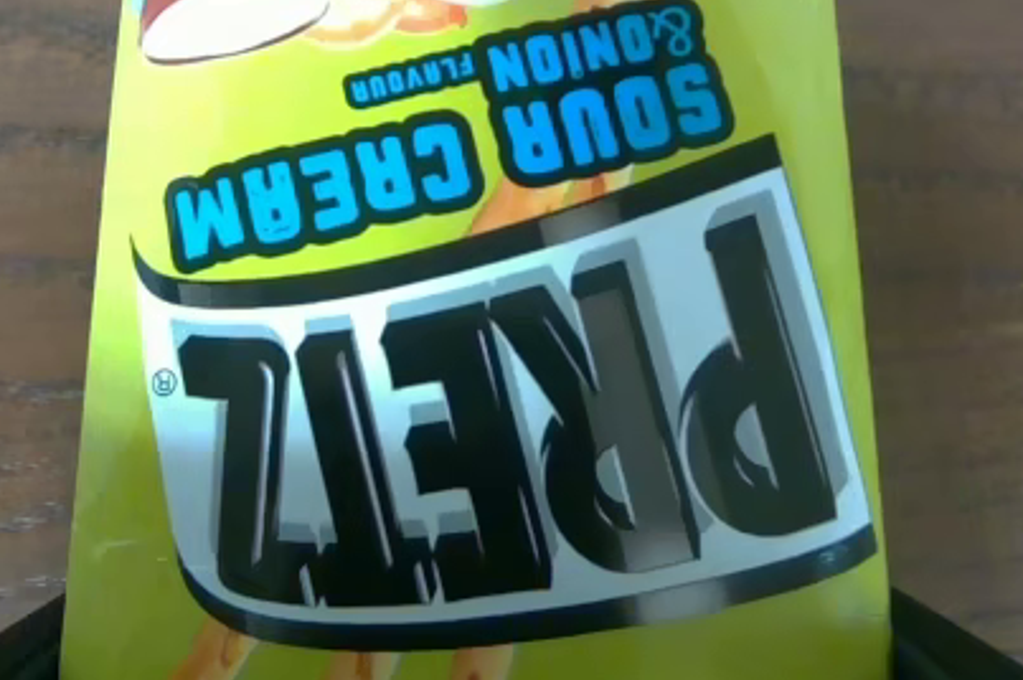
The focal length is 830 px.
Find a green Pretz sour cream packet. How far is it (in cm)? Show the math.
Pixel: (481, 556)
Edge pixels: (92, 340), (861, 340)
Size in pixels = 861 − 92 = 769 px
Real size ≈ 7.0 cm
Depth = focal length × real size / size in pixels = 830 × 7.0 / 769 = 7.6 cm
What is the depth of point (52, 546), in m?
0.10
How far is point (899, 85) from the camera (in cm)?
11.1
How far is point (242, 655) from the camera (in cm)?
7.0
